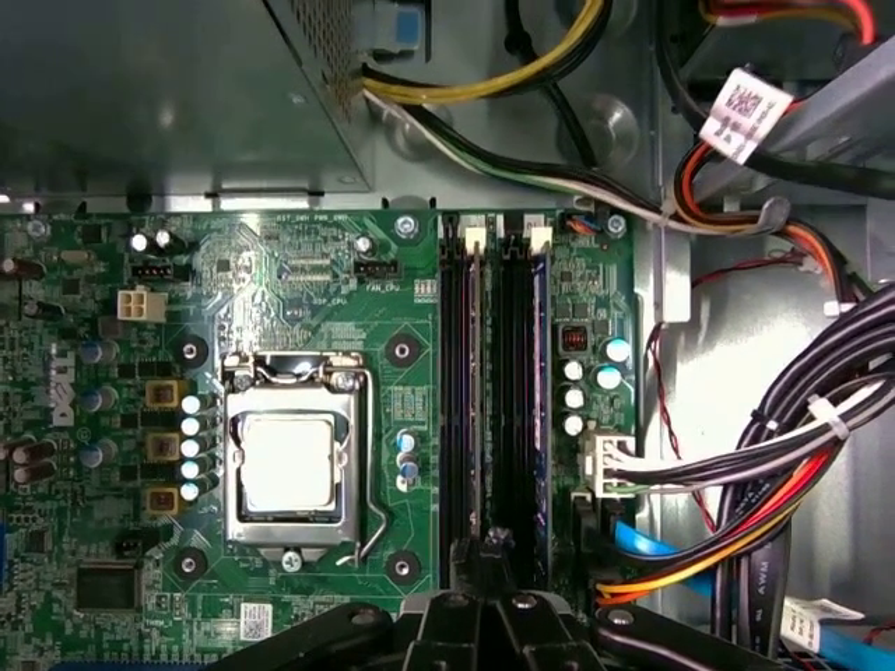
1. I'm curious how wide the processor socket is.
roughly 46 millimeters
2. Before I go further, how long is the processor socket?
I make the processor socket about 66 millimeters.
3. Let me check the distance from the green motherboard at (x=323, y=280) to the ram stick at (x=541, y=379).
Straight line: 83 millimeters.
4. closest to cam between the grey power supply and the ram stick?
Closer: the grey power supply
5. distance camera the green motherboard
Close to 195 millimeters.
